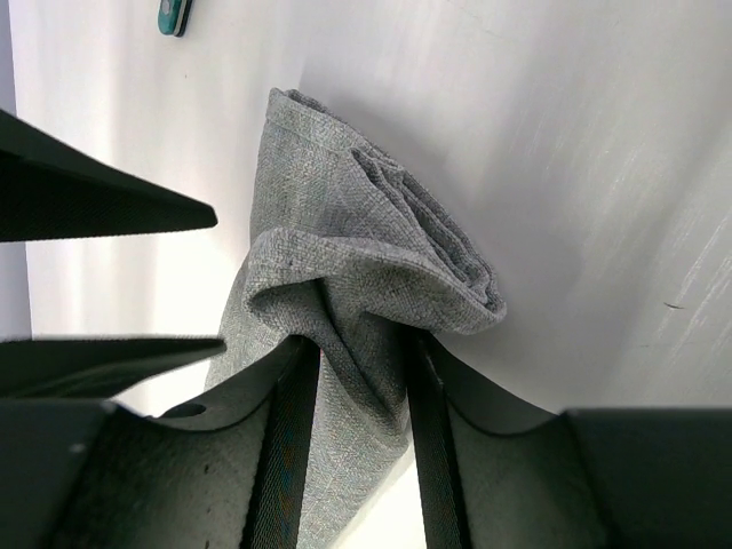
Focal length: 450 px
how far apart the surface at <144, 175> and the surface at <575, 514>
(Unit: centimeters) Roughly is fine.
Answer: About 28 centimetres
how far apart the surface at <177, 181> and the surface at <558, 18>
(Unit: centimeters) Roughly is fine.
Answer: About 19 centimetres
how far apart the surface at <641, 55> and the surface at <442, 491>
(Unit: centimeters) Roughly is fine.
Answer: About 10 centimetres
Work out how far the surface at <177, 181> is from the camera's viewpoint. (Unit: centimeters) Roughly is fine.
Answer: About 23 centimetres
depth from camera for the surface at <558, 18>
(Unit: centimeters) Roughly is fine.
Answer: About 11 centimetres
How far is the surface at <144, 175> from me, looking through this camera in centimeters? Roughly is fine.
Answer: About 26 centimetres
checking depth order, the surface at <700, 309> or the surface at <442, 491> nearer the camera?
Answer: The surface at <442, 491>
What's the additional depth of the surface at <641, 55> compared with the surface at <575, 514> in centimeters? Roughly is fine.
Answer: About 6 centimetres
